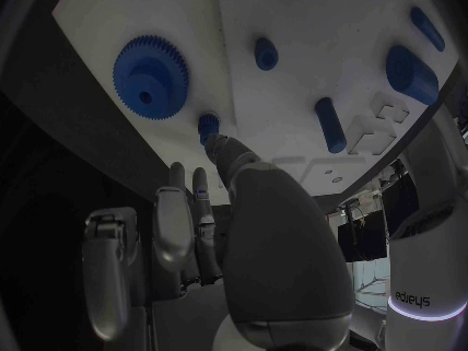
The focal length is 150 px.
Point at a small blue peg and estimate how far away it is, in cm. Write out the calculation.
Pixel: (208, 127)
Endpoints: (198, 129), (219, 129)
Apparent span = 219 - 198 = 21 px
Real span: about 2.0 cm
Distance from the camera = focal length * real span / apparent span = 150 * 2.0 / 21 = 14.3 cm
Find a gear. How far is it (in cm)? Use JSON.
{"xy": [151, 70], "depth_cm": 7.6}
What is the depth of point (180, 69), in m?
0.083
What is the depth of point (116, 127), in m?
0.138
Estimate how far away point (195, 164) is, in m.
0.212
